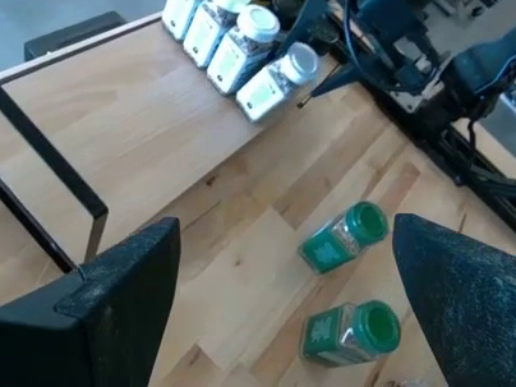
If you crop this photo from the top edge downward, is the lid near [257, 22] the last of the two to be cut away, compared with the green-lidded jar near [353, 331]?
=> no
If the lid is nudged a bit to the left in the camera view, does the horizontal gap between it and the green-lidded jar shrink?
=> no
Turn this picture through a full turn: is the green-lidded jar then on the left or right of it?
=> right
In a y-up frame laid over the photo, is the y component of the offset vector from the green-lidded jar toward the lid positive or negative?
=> positive
